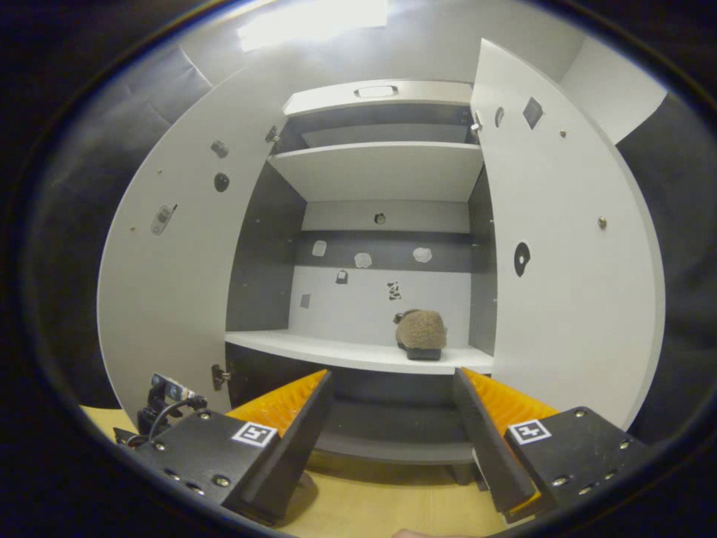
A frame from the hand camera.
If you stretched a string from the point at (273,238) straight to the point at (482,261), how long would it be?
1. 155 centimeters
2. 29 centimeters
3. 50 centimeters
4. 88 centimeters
3

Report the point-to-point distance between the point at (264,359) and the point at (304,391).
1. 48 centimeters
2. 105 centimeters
1

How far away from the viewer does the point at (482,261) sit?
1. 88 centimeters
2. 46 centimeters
2

